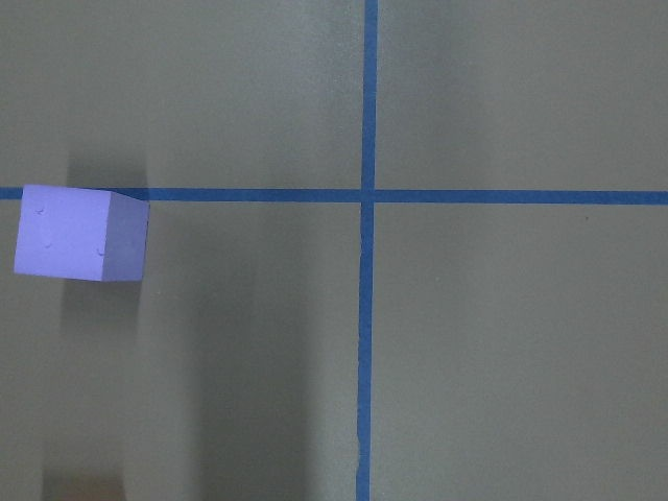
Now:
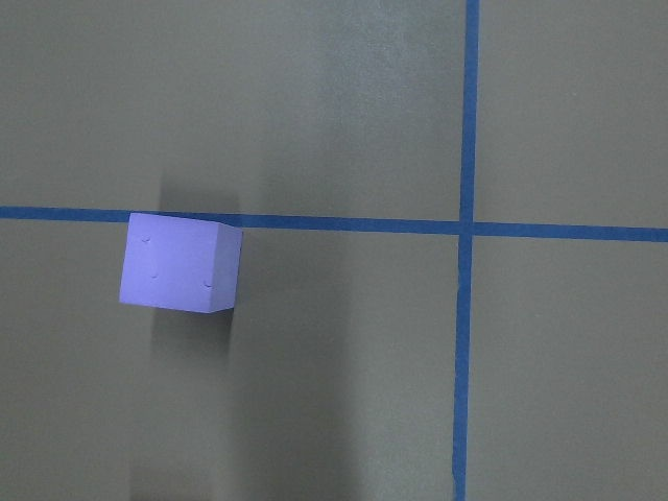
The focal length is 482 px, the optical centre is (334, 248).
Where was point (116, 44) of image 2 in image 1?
[22, 23]
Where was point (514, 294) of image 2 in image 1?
[415, 259]
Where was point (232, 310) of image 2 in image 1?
[139, 283]
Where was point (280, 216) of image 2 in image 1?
[186, 189]
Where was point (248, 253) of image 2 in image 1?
[156, 226]
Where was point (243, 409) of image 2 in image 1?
[153, 380]
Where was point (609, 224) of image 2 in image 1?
[505, 189]
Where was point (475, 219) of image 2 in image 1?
[376, 186]
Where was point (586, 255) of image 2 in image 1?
[484, 219]
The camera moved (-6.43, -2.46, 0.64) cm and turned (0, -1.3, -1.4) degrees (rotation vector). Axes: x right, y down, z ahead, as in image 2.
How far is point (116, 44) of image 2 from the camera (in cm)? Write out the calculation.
In image 1: (22, 23)
Lens distortion: small
Corrected for the turn = (22, 23) rotated by (0, 1.3, 1.4) degrees = (43, 19)
Parallax in x = 43 - 116 = -73 px
Pixels from centre = 43 - 334 = -291 px
Depth = (focal length × move right - pixels from centre × move ahead) / parallax = (482 × (-6.43) - (-291) × 0.64) / (-73) = (-3099.26 - (-186.24)) / (-73) = -2913.02 / (-73) = 39.9 cm
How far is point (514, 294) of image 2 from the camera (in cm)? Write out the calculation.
In image 1: (415, 259)
Lens distortion: small
Corrected for the turn = (415, 259) rotated by (0, 1.3, 1.4) degrees = (426, 261)
Parallax in x = 426 - 514 = -88 px
Pixels from centre = 426 - 334 = 92 px
Depth = (focal length × move right - pixels from centre × move ahead) / parallax = (482 × (-6.43) - 92 × 0.64) / (-88) = (-3099.26 - 58.88) / (-88) = -3158.14 / (-88) = 35.9 cm
